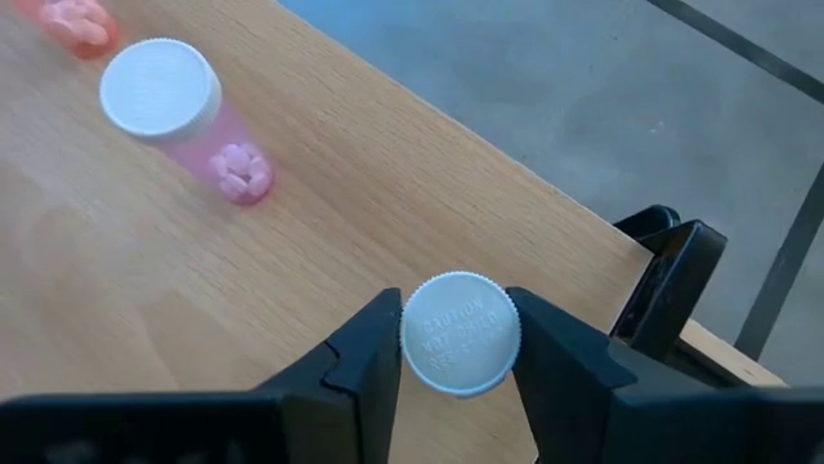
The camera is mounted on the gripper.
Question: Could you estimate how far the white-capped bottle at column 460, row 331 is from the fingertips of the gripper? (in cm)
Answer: 1.9 centimetres

